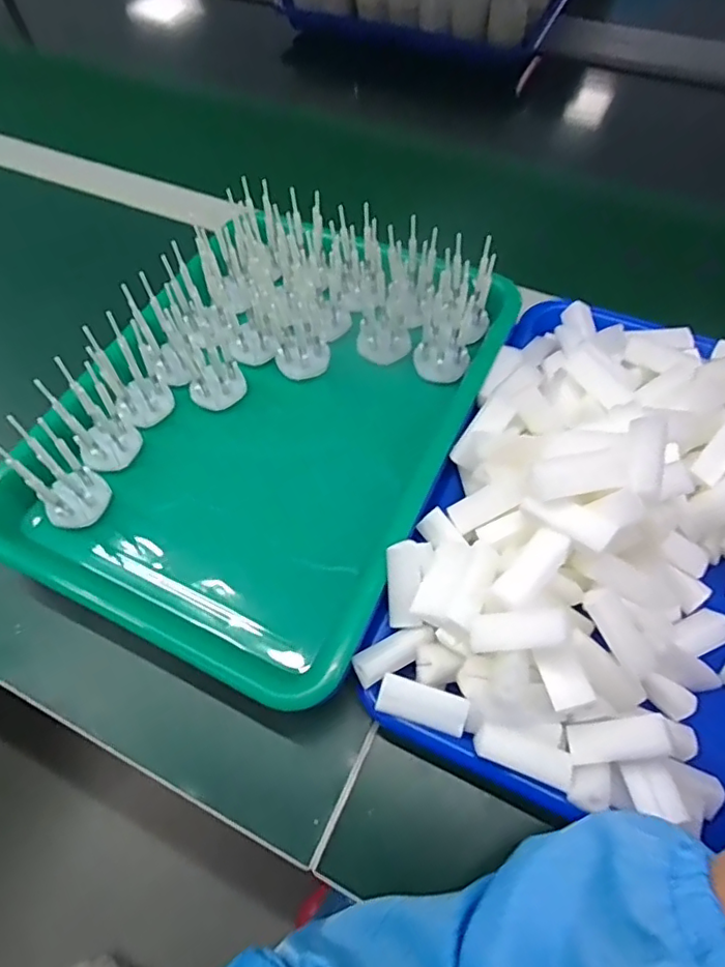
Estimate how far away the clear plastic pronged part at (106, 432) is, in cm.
37.0
